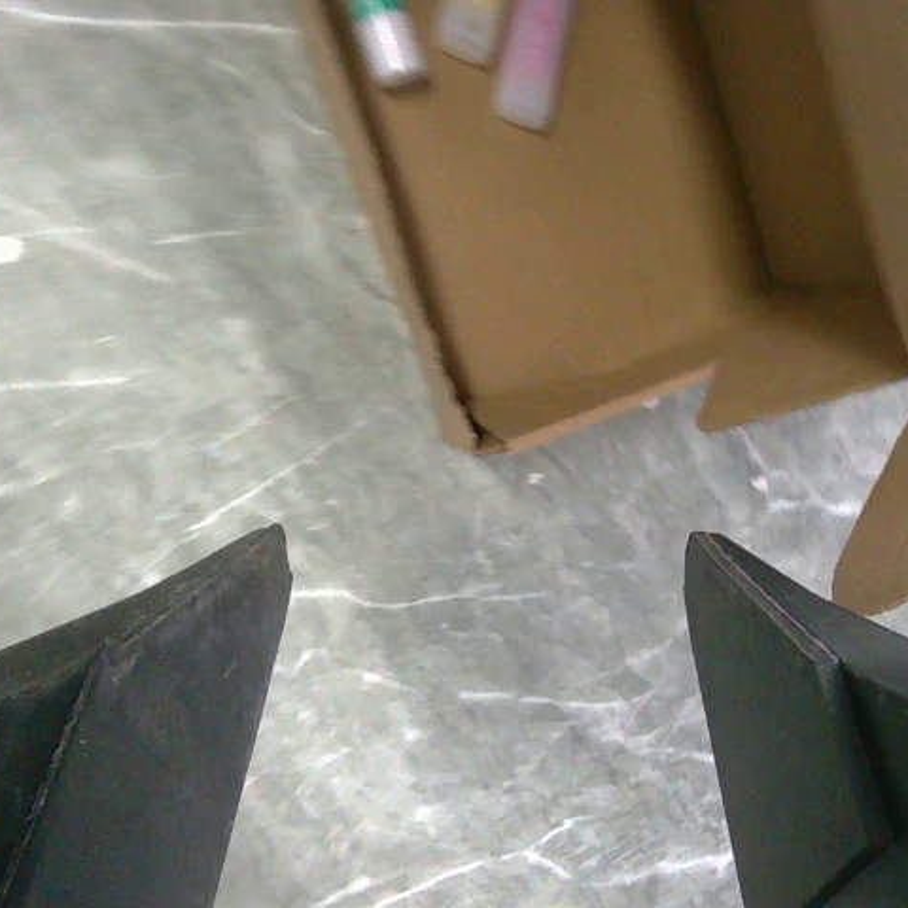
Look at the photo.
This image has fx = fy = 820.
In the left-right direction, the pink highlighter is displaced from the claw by 0.7 centimeters to the right.
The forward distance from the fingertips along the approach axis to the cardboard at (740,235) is 25.1 centimeters.
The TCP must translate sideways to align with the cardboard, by 11.1 centimeters to the right.
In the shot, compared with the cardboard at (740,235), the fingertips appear lower.
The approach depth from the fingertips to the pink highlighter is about 26.3 centimeters.
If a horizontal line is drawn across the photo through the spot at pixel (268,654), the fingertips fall above it.
